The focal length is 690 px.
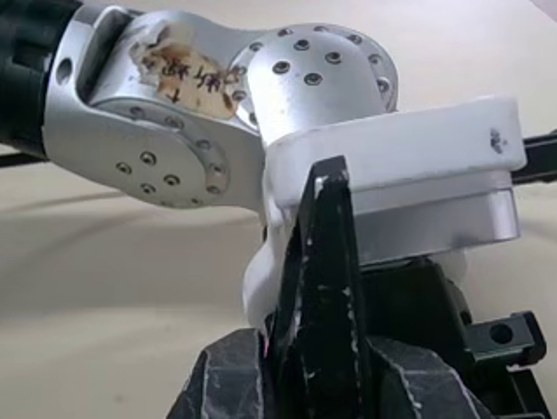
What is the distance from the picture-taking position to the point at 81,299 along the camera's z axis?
26.1 centimetres

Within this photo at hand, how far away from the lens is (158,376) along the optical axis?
22.5cm

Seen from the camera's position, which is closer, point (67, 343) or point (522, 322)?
point (522, 322)

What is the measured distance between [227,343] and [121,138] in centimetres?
14.9

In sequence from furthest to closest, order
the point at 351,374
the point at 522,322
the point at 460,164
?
the point at 522,322, the point at 460,164, the point at 351,374

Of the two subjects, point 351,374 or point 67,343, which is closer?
point 351,374

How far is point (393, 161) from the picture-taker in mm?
116

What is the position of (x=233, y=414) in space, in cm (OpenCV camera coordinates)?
(-0.5, 2.1, 6.9)

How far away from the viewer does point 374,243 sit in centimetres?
12.2

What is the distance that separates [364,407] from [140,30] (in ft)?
0.58

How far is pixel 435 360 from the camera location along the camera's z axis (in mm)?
85

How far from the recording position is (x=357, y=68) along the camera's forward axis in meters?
0.21

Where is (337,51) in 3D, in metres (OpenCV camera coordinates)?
(0.018, -0.047, 0.211)

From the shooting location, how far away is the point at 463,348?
0.521 feet

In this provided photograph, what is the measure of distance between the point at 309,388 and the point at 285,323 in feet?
0.04

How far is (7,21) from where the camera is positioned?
22.2 centimetres

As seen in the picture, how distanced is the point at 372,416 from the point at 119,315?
7.36 inches

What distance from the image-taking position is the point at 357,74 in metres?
0.21

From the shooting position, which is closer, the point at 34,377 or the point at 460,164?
the point at 460,164

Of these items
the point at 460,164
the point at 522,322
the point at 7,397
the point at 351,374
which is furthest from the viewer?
the point at 7,397

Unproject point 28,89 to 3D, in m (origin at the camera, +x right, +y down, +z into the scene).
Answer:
(-0.080, -0.038, 0.221)
